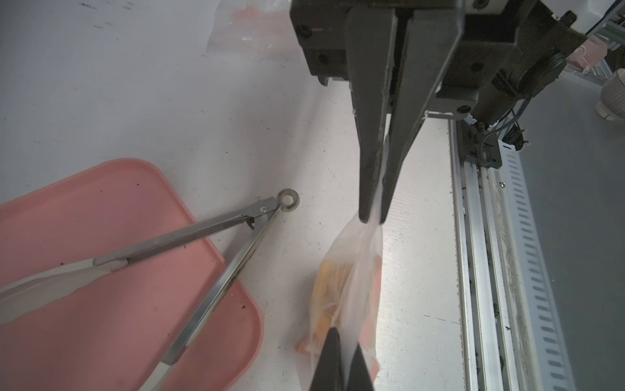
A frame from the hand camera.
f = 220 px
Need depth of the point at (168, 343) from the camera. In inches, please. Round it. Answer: 7 in
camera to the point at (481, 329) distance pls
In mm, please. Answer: 242 mm
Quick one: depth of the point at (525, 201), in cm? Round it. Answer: 32 cm
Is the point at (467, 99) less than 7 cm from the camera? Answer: no
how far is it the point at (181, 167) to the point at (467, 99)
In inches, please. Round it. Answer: 10 in
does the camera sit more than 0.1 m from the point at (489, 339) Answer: yes
